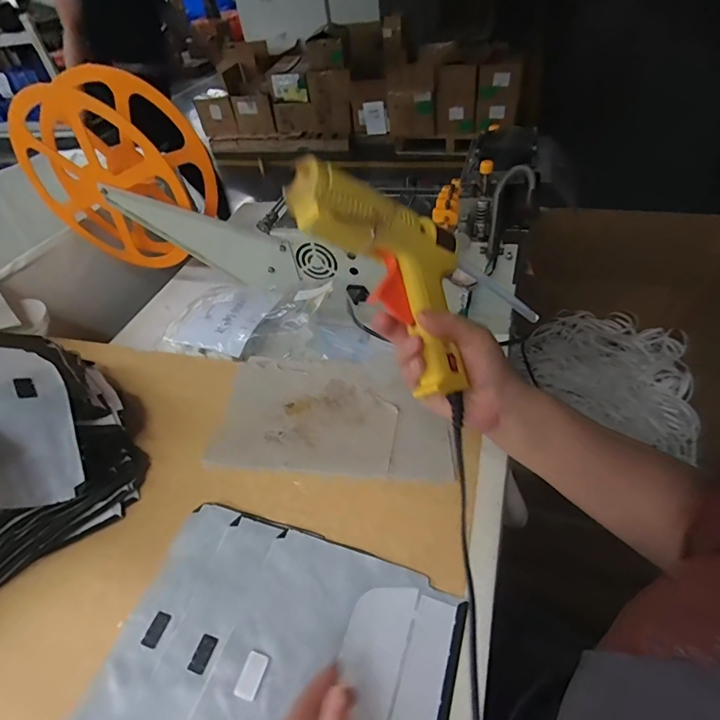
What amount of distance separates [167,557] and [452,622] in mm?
297

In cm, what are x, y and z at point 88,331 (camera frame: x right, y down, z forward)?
(-57.0, -6.1, 91.6)

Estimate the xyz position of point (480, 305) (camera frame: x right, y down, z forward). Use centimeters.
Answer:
(19.5, -8.7, 70.5)

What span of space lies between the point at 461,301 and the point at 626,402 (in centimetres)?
77.8

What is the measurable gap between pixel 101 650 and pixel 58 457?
188 mm

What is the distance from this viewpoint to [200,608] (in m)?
0.422

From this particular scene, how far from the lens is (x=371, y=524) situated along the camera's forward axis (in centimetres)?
46.6

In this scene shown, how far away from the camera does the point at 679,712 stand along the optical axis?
0.730ft

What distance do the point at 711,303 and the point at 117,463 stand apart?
1.506 metres

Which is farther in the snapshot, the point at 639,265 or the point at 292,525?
the point at 639,265

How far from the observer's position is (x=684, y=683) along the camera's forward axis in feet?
0.749

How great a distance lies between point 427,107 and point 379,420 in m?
2.579

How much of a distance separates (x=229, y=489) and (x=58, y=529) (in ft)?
0.604

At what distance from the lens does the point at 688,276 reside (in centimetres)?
117.7

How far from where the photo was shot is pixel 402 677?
368 mm

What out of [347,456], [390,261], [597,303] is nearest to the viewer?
[390,261]

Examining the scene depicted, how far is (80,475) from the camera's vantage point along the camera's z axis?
45.2cm

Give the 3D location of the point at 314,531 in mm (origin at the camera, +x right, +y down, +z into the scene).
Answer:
(-49, 184, 468)

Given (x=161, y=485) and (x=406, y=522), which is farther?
(x=161, y=485)

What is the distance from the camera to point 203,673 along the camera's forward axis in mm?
383

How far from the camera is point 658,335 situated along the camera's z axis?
4.246 ft

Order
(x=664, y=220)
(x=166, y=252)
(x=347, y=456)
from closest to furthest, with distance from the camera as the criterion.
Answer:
(x=347, y=456) → (x=166, y=252) → (x=664, y=220)

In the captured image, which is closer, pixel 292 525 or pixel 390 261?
pixel 390 261
